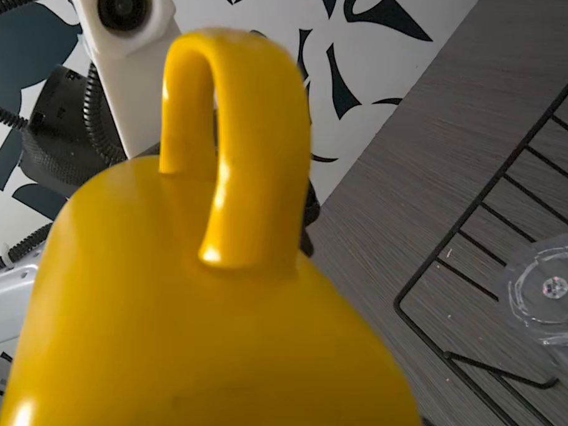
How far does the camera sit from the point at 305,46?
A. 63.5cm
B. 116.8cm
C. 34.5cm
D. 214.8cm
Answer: A
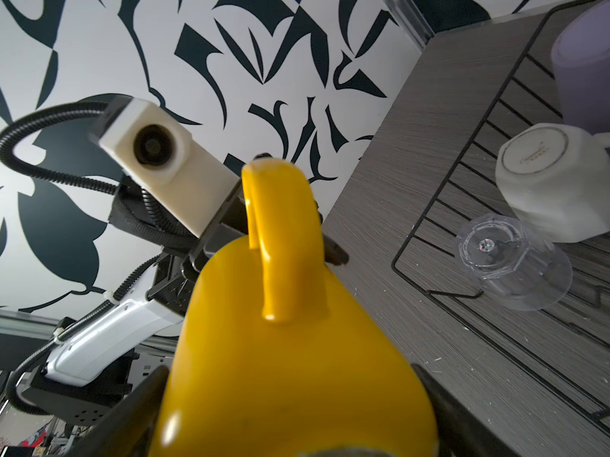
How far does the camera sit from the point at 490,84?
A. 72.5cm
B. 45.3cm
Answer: B
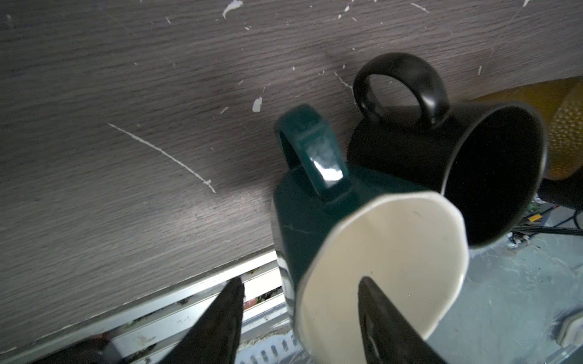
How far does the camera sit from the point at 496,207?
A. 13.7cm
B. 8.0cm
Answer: A
